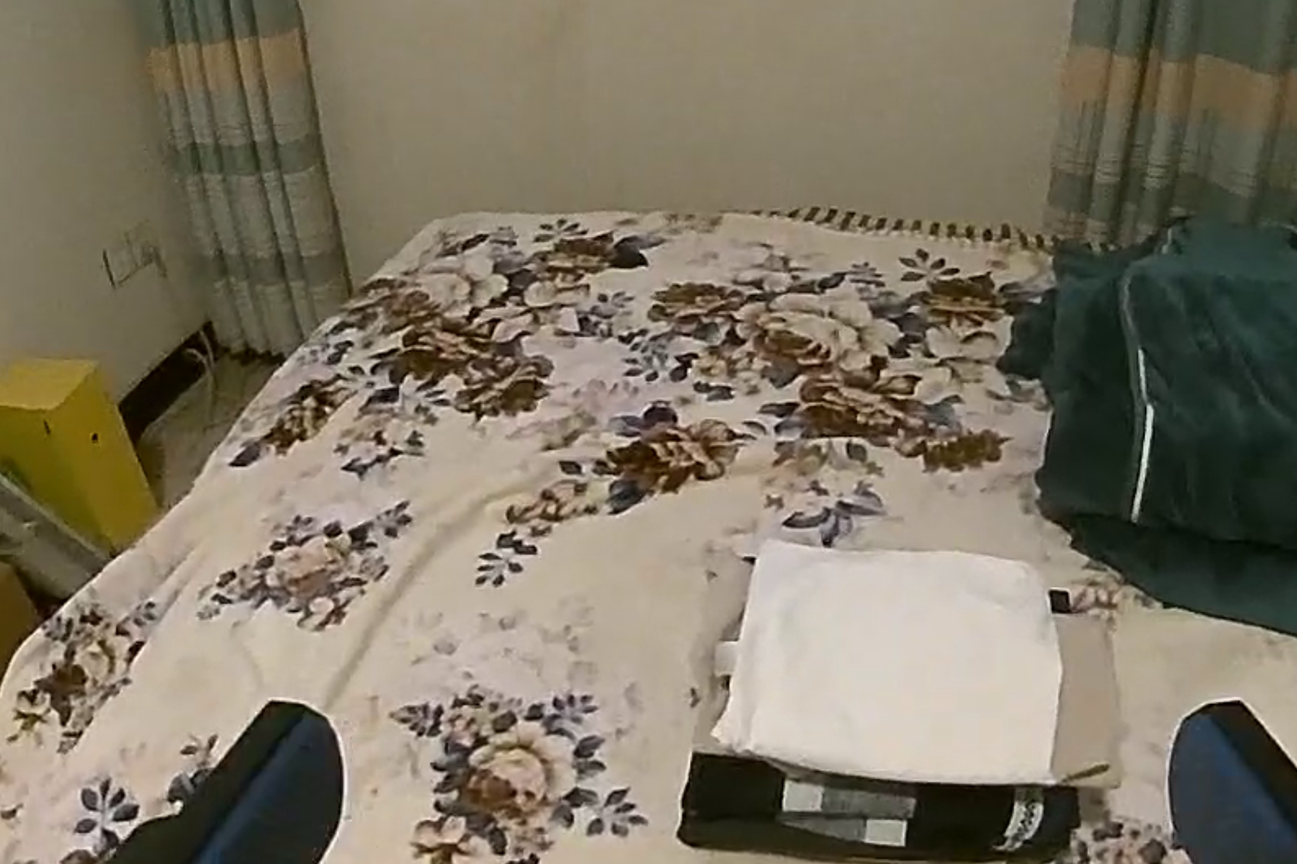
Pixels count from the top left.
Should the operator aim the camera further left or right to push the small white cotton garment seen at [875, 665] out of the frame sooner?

Left

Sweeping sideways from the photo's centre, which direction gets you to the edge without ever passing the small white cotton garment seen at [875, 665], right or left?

Left

